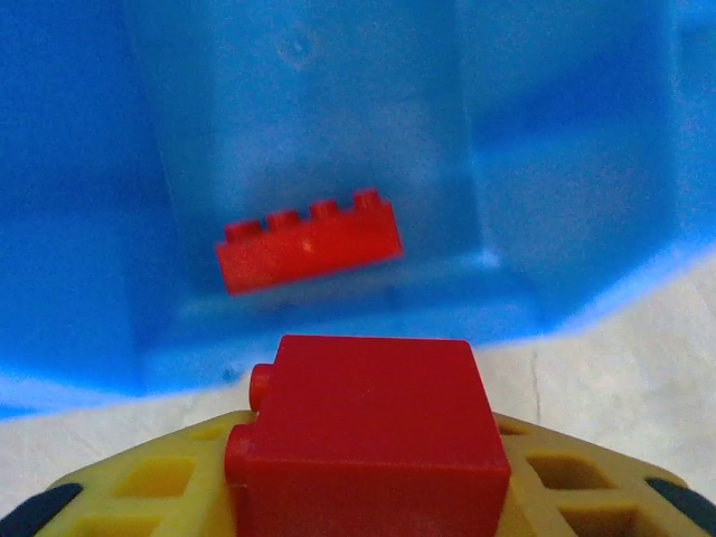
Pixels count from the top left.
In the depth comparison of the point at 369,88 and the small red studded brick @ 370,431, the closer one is the small red studded brick @ 370,431.
